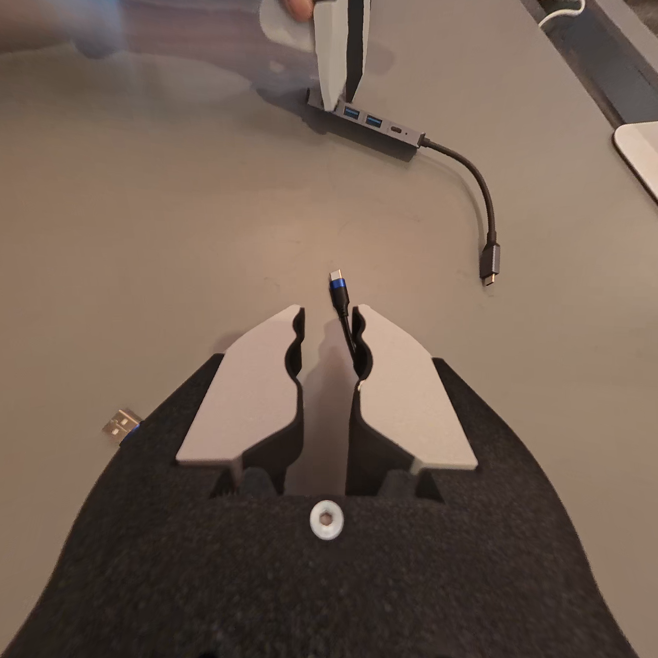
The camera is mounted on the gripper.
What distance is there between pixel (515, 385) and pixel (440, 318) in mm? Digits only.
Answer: 65
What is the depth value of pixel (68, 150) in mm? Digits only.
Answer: 203
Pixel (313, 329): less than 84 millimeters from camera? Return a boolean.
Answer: False
